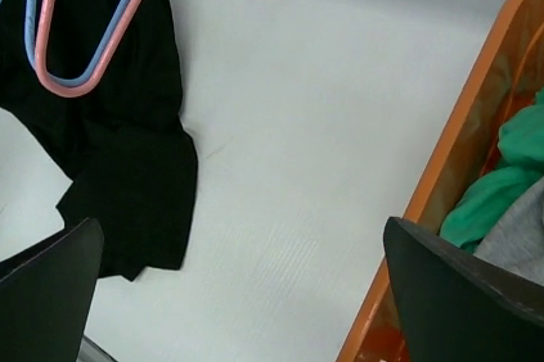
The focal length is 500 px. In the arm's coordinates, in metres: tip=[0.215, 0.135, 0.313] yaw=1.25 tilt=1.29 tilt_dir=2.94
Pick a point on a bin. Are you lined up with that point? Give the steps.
Bin: pixel (437, 204)
Going straight down, the gripper lands at: (388, 320)
Error right in the picture ≈ 0.053 m
Error up in the picture ≈ 0.049 m
Picture right, in the arm's axes = (cos(yaw), sin(yaw)) = (cos(1.25), sin(1.25)) = (0.315, 0.949)
Picture up, in the arm's axes = (-sin(yaw), cos(yaw)) = (-0.949, 0.315)
Move = error right * picture right + error up * picture up = 0.053 * (0.315, 0.949) + 0.049 * (-0.949, 0.315) = (-0.030, 0.066) m
New position = tip + move = (0.215, 0.135) + (-0.030, 0.066) = (0.185, 0.201) m
Length of the move = sqrt((-0.030)^2 + 0.066^2) = 0.072 m
Lined up (within 0.02 m)? 0.072 >= 0.02, so no
